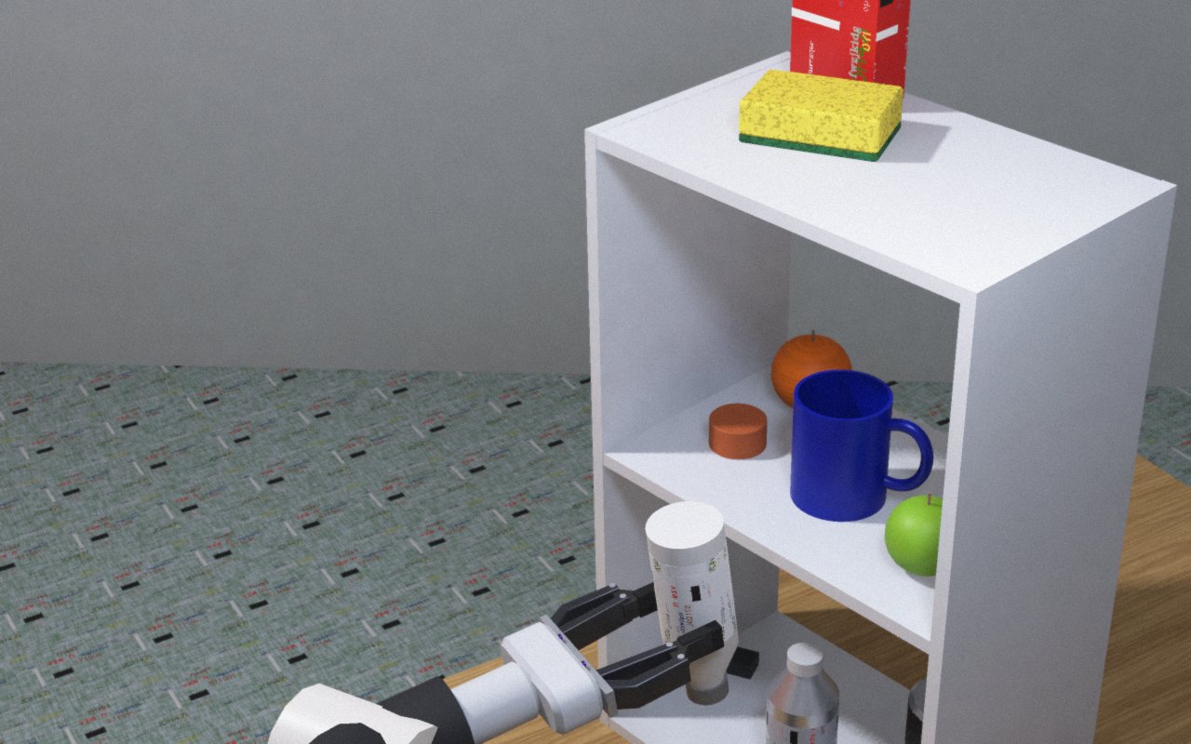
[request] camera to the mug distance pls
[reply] 1.45 m
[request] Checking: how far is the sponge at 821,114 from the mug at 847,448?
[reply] 0.26 m
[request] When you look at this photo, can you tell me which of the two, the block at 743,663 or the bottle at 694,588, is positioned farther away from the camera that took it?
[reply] The block
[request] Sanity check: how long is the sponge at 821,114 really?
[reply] 0.12 m
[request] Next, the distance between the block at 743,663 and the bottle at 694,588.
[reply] 0.54 m
